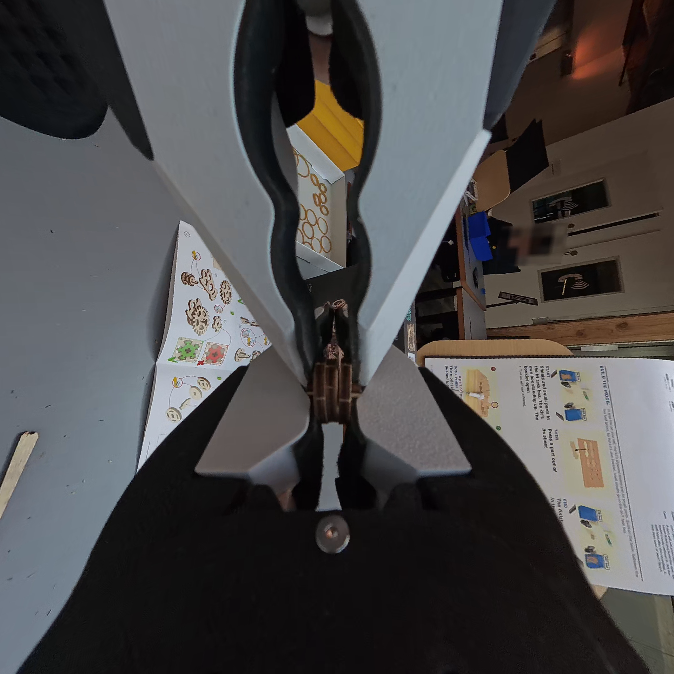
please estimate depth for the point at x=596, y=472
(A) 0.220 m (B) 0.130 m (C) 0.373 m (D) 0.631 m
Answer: C
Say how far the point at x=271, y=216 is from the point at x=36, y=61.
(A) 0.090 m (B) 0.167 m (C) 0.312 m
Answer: C
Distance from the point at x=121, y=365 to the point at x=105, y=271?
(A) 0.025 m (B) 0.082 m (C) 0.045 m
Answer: B
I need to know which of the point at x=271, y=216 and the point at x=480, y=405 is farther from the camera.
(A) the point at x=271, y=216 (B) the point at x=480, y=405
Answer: B
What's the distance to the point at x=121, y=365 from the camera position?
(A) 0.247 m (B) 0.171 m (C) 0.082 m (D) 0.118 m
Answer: A
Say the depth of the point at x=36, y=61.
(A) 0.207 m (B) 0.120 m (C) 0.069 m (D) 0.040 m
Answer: A
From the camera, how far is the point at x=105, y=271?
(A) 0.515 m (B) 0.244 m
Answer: B
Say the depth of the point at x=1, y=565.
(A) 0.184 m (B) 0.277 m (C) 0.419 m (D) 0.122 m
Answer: A
